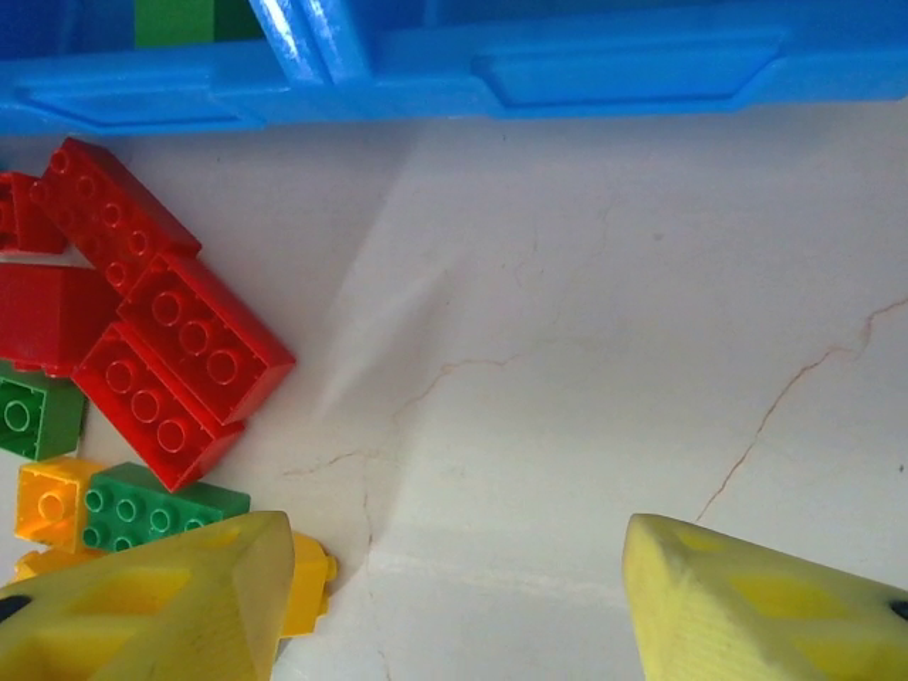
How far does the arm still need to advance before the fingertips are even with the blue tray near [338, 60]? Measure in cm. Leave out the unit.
9.5

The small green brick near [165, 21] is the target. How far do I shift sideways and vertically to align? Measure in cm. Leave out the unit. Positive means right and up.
(-9.9, +8.5)

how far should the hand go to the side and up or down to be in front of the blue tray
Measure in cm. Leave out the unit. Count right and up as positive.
(-3.2, +7.3)

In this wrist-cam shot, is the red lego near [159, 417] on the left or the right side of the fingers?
left

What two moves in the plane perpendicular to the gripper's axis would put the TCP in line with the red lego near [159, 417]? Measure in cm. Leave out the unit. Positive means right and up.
(-11.6, -5.2)

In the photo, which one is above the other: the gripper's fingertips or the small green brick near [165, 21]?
the small green brick near [165, 21]

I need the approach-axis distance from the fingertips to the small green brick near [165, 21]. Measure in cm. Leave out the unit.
14.5

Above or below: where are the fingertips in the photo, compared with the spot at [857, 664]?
above

